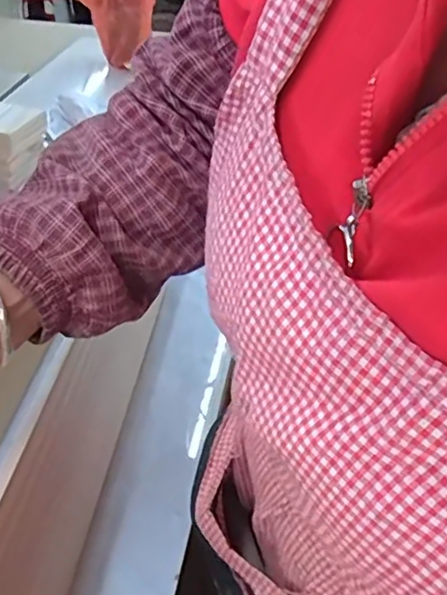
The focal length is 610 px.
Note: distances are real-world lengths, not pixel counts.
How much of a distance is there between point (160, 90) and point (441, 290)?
0.790ft

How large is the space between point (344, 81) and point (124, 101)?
177 millimetres

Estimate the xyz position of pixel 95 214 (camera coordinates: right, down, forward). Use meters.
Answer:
(-0.070, -0.046, 0.333)

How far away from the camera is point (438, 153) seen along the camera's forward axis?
0.154 metres

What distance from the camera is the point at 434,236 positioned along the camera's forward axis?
15.7 cm

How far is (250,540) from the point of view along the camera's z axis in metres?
0.459

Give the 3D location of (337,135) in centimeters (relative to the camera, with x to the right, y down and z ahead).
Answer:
(3.9, -5.6, 20.9)

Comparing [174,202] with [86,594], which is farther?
[86,594]

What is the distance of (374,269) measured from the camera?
176 millimetres

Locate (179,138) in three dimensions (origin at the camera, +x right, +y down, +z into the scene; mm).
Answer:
(-25, -90, 341)

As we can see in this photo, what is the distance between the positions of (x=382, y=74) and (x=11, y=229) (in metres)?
0.213

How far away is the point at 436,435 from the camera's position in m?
0.169

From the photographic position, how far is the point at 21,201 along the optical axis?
0.320 meters

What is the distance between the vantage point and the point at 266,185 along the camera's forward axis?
0.722 feet

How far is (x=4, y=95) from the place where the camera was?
4.302 ft

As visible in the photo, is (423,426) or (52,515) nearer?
(423,426)

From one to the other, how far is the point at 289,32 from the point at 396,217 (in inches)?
3.59

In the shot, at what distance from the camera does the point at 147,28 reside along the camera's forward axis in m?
1.372

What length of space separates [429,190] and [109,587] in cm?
45.1

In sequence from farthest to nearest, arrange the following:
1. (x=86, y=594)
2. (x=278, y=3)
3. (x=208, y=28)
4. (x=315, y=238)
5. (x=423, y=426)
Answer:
(x=86, y=594) > (x=208, y=28) > (x=278, y=3) > (x=315, y=238) > (x=423, y=426)

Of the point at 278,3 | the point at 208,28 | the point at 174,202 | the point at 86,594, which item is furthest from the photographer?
the point at 86,594

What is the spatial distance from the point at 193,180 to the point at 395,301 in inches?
7.99
